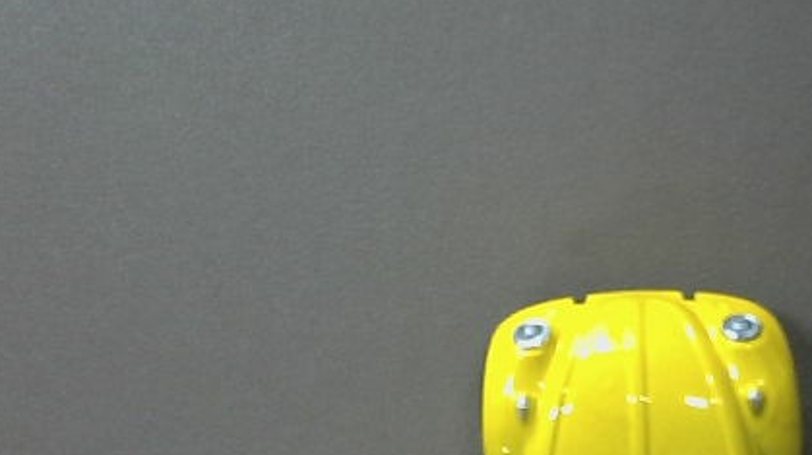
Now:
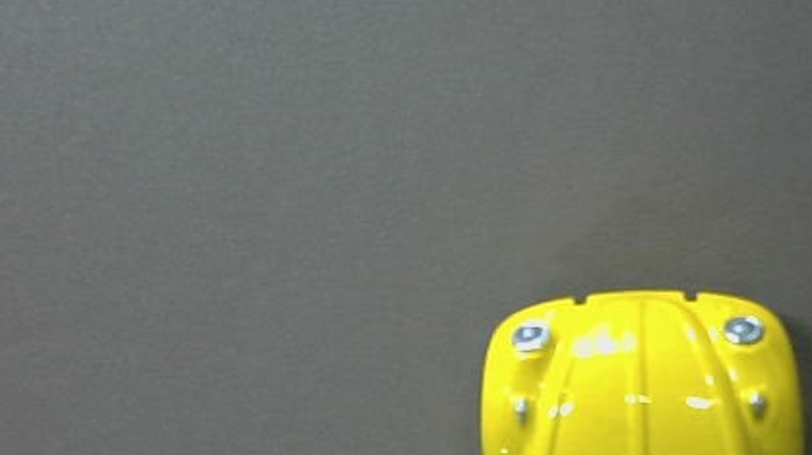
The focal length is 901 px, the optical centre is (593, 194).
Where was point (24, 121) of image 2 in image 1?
[56, 285]
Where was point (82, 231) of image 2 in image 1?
[114, 394]
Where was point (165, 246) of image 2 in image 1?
[197, 410]
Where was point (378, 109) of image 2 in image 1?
[407, 278]
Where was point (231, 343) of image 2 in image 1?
out of view
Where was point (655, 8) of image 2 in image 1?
[680, 184]
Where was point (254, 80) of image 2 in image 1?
[285, 249]
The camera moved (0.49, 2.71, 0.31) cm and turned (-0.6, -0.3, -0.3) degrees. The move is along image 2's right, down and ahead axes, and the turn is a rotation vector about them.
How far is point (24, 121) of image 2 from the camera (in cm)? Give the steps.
Same point in image 1: (56, 285)
Lens distortion: small
Without the rotation = (56, 285) rotated by (0.6, 0.3, 0.3) degrees = (62, 272)
Disparity in y = 272 - 121 = 151 px
Pixels from centre = 272 - 194 = 78 px
Depth = (focal length × move down - pixels from centre × move ahead) / disparity = (901 × 2.71 - 78 × 0.31) / 151 = (2441.71 - 24.18) / 151 = 2417.53 / 151 = 16.0 cm
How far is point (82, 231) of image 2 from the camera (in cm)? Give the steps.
Same point in image 1: (114, 394)
Lens distortion: small
Without the rotation = (114, 394) rotated by (0.6, 0.3, 0.3) degrees = (120, 381)
Disparity in y = 381 - 231 = 150 px
Pixels from centre = 381 - 194 = 187 px
Depth = (focal length × move down - pixels from centre × move ahead) / disparity = (901 × 2.71 - 187 × 0.31) / 150 = (2441.71 - 57.97) / 150 = 2383.74 / 150 = 15.9 cm
